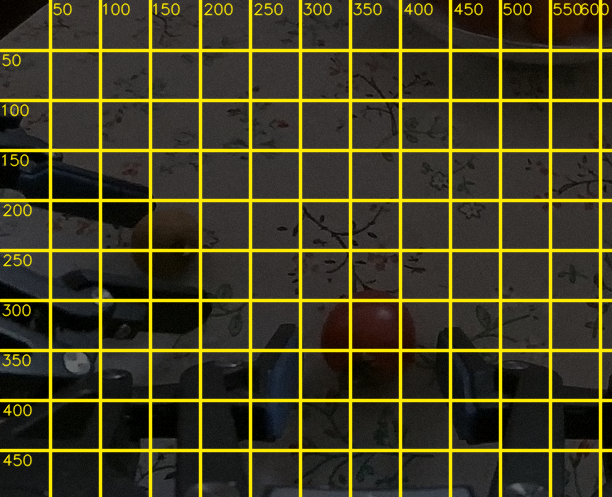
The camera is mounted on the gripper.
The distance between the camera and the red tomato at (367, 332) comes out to 0.136 m.
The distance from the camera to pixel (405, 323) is 0.139 m.
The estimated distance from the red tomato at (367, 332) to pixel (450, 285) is 0.058 m.
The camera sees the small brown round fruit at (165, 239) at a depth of 0.188 m.
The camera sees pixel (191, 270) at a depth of 0.205 m.
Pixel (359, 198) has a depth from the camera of 0.212 m.
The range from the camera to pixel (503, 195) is 0.199 m.
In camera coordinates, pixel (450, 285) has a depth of 0.182 m.
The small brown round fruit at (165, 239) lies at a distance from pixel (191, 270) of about 0.021 m.
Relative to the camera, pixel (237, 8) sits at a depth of 0.316 m.
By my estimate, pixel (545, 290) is 0.172 m from the camera.
